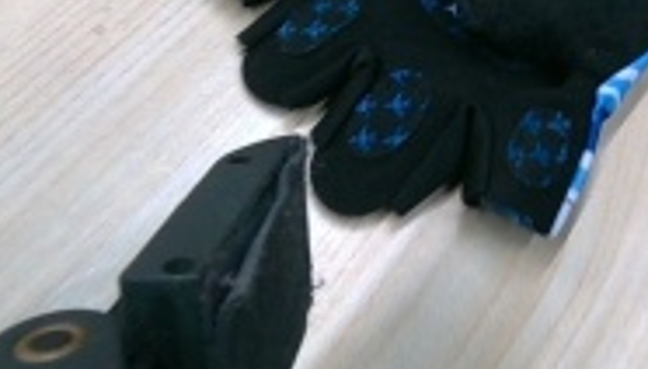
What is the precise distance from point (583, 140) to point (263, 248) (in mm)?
84

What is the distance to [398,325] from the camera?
135 millimetres

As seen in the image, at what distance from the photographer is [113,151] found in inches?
5.90

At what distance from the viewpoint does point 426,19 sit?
5.95 inches

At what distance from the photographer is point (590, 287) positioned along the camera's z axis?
13.8cm

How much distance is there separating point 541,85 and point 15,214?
99 millimetres

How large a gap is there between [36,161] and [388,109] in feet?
0.213

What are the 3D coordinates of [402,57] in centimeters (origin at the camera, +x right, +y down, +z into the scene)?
(1.5, -2.5, 14.6)

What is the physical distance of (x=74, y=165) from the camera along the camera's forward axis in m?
0.148

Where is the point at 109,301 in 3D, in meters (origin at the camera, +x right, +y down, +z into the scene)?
(-0.035, 0.019, 0.137)

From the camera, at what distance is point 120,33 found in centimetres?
16.1

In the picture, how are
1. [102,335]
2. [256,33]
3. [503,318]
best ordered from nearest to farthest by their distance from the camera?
[102,335] < [503,318] < [256,33]

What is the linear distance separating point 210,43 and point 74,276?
5.3 centimetres

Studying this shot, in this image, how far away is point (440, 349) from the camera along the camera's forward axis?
13.3cm

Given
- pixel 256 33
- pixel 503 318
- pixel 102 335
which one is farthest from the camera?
pixel 256 33

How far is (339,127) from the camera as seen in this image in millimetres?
145

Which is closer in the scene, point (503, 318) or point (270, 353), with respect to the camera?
point (270, 353)

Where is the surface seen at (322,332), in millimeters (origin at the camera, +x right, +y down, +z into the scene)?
(0, 25, 135)

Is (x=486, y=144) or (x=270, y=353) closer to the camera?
(x=270, y=353)

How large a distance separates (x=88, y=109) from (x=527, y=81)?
85mm

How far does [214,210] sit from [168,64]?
0.287 ft

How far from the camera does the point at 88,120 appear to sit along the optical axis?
152 mm
